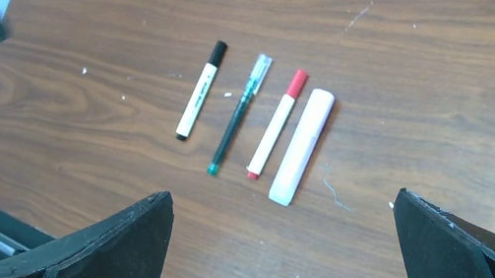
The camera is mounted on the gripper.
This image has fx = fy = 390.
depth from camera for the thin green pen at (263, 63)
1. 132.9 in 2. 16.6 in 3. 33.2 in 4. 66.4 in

2.

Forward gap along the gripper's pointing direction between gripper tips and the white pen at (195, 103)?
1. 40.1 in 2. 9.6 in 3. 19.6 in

2.

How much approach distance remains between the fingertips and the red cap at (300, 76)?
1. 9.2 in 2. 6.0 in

1.

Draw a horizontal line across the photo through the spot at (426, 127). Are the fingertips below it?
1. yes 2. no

1.

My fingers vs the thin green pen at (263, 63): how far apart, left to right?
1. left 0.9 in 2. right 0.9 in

1.

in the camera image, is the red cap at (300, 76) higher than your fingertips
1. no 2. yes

2.

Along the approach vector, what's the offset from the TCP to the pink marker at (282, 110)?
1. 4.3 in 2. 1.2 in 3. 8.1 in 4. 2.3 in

3.

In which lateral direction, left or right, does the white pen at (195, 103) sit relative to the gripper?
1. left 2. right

1.

